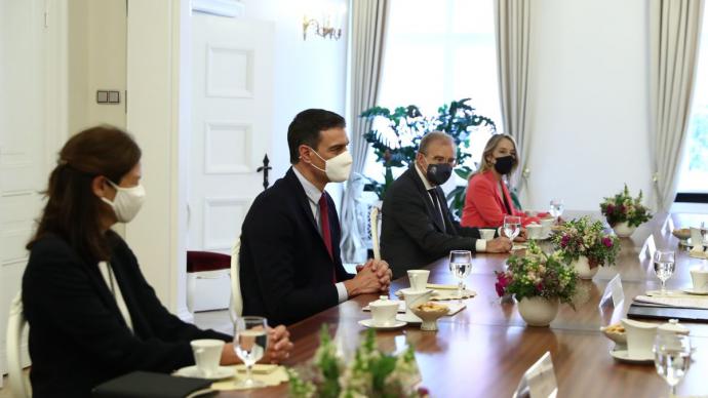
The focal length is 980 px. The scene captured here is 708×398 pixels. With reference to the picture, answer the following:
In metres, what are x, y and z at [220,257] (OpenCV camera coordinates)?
(-0.86, 0.38, 6.32)

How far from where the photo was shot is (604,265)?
399 centimetres

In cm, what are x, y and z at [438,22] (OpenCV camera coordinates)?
(83, -173, 961)

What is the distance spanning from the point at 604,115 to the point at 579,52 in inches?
24.2

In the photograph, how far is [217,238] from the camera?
7410mm

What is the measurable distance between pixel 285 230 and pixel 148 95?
2.57m

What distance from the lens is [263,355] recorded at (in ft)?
6.97

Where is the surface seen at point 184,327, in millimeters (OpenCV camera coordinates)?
(-466, 353, 2701)

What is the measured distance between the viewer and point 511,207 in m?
6.13

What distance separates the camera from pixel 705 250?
464cm

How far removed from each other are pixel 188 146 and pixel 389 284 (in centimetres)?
262

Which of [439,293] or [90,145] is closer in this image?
[90,145]

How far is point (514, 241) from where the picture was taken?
5.11 metres

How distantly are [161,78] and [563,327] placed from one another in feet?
11.3

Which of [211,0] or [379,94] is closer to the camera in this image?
[211,0]

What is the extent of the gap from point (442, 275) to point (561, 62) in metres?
5.53

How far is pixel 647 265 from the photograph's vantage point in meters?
4.29

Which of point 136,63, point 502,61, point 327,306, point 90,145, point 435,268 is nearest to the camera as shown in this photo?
point 90,145

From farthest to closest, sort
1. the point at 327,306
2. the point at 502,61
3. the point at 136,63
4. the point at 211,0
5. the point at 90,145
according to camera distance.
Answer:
the point at 502,61 > the point at 211,0 > the point at 136,63 > the point at 327,306 > the point at 90,145

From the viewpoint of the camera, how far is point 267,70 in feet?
24.6

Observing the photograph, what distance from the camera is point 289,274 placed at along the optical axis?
3.28m

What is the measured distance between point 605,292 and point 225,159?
14.9ft

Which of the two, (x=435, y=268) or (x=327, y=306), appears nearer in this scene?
(x=327, y=306)
